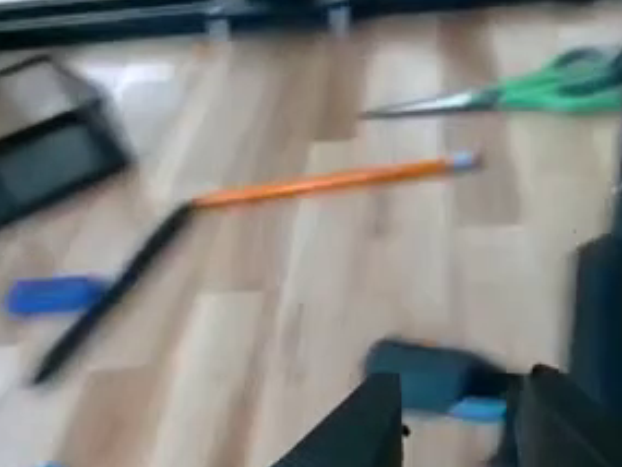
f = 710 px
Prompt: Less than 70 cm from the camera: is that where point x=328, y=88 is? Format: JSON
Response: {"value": true}

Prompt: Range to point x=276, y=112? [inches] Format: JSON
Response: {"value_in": 20.4}

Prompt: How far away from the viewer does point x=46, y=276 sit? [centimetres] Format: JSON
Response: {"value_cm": 41.2}

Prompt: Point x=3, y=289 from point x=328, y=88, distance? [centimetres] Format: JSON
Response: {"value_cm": 25.8}

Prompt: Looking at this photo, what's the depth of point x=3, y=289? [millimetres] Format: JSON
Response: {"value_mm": 411}

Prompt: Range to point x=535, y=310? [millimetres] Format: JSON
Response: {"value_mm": 323}

